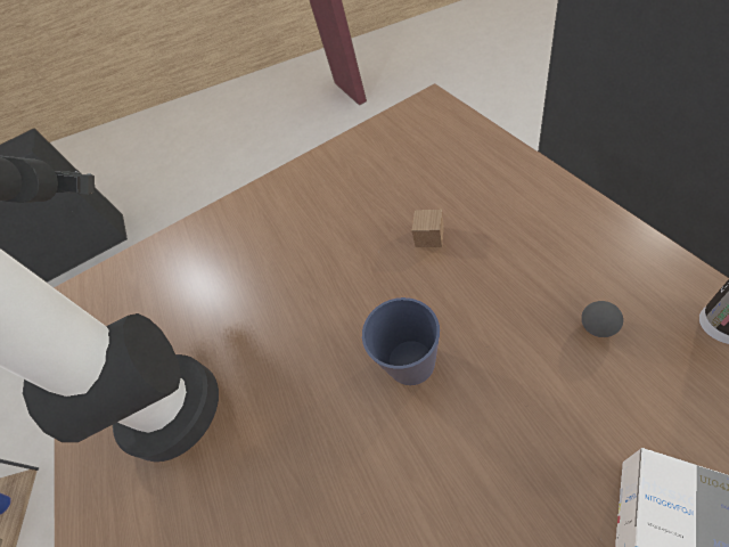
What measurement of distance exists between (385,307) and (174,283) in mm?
389

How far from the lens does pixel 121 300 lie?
2.180ft

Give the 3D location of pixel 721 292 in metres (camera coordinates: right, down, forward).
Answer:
(0.349, 0.018, 0.400)

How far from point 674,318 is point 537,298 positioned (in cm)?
14.0

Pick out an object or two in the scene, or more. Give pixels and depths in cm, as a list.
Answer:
- cube (427,228): 55.2 cm
- cup (402,339): 49.7 cm
- ball (601,319): 42.9 cm

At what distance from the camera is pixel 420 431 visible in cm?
44.2

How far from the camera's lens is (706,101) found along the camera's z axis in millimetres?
681

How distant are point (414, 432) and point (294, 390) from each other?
0.508 feet

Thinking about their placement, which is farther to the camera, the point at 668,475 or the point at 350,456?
the point at 350,456

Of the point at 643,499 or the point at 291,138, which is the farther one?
the point at 291,138

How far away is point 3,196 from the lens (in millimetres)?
432

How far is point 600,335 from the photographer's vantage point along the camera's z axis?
437 millimetres

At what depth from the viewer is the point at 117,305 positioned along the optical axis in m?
0.659

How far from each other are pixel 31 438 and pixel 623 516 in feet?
6.811

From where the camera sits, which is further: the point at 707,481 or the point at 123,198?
the point at 123,198

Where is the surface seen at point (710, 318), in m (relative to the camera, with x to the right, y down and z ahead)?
(0.355, 0.046, 0.421)

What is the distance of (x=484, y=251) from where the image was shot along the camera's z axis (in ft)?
1.824

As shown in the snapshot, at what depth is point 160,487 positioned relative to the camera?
0.473 meters
